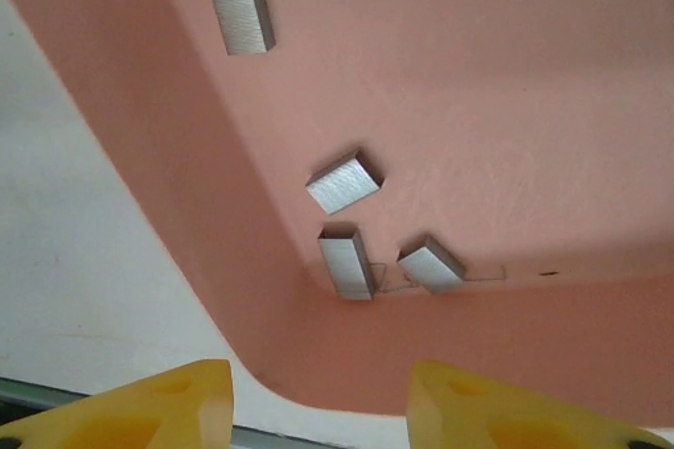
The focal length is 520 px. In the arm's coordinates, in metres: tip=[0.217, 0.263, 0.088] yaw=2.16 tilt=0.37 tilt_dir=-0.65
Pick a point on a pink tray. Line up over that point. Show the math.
Pink tray: at (514, 79)
Where the gripper would land: (406, 185)
Error right in the image: about 0.023 m
Error up in the image: about 0.035 m
Image right, in the arm's axes = (cos(yaw), sin(yaw)) = (cos(2.16), sin(2.16)) = (-0.556, 0.831)
Image up, in the arm's axes = (-sin(yaw), cos(yaw)) = (-0.831, -0.556)
Move = error right * image right + error up * image up = 0.023 * (-0.556, 0.831) + 0.035 * (-0.831, -0.556) = (-0.042, 0.000) m
New position = tip + move = (0.217, 0.263) + (-0.042, 0.000) = (0.175, 0.263) m
Length of the move = sqrt((-0.042)^2 + 0.000^2) = 0.042 m
Lined up already (within 0.02 m)? 0.042 >= 0.02, so no
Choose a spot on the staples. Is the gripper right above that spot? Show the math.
Staples: at (344, 182)
Where the gripper would land: (406, 185)
Error right in the image: about -0.017 m
Error up in the image: about -0.001 m
Image right, in the arm's axes = (cos(yaw), sin(yaw)) = (cos(2.16), sin(2.16)) = (-0.556, 0.831)
Image up, in the arm's axes = (-sin(yaw), cos(yaw)) = (-0.831, -0.556)
Move = error right * image right + error up * image up = -0.017 * (-0.556, 0.831) + (-0.001) * (-0.831, -0.556) = (0.010, -0.014) m
New position = tip + move = (0.217, 0.263) + (0.010, -0.014) = (0.227, 0.249) m
Length of the move = sqrt(0.010^2 + (-0.014)^2) = 0.017 m
Lined up (within 0.02 m)? 0.017 < 0.02, so yes
